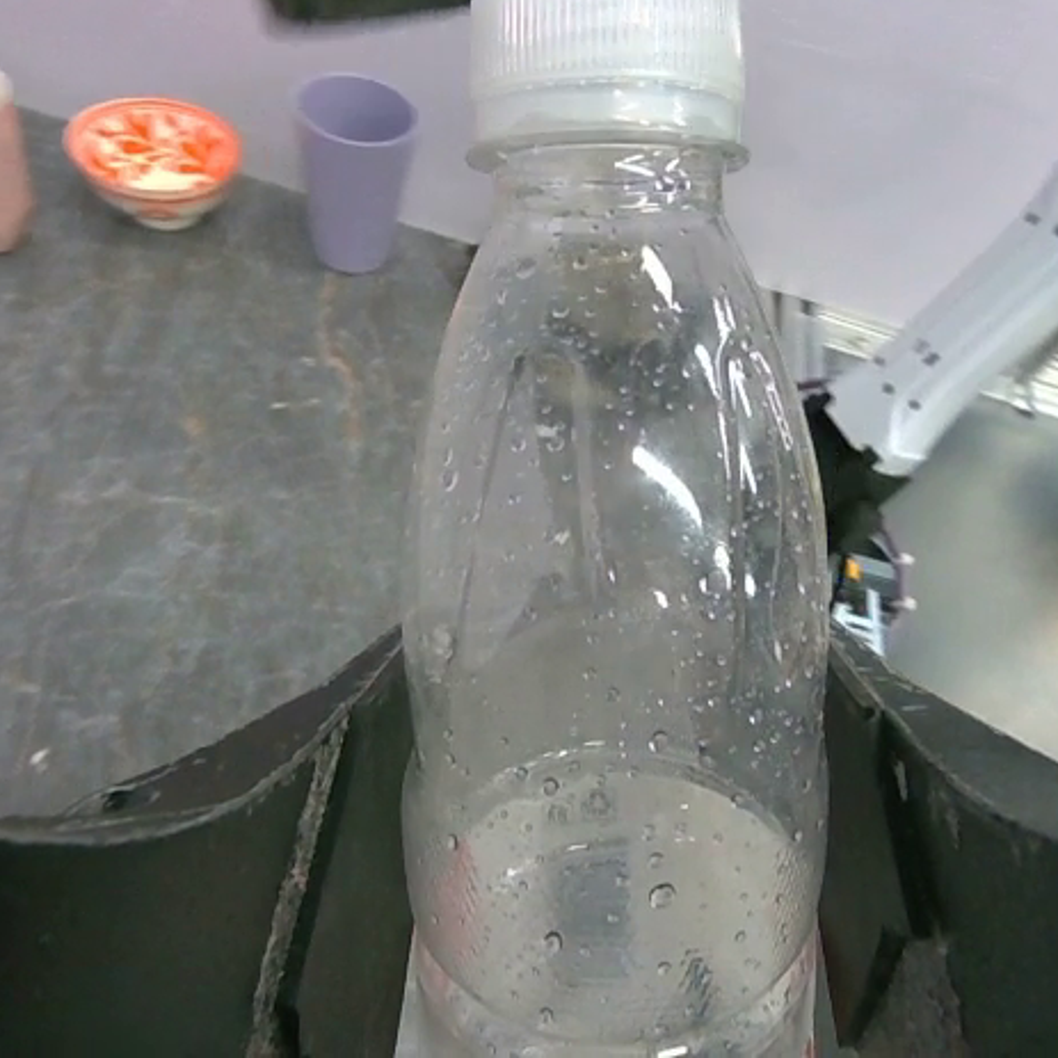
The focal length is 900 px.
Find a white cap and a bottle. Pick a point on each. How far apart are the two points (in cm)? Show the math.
White cap: at (583, 46), depth ≈ 9.0 cm
Bottle: at (613, 554), depth ≈ 9.0 cm
Offset in the image plane ≈ 5.1 cm
Depth offset = 9.0 − 9.0 = 0.0 cm
Distance = √(offset in the image plane² + depth offset²) = √(5.1² + 0.0²) = 5.1 cm
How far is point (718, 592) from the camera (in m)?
0.092
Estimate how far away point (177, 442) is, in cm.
58.2
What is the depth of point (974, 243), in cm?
79.4
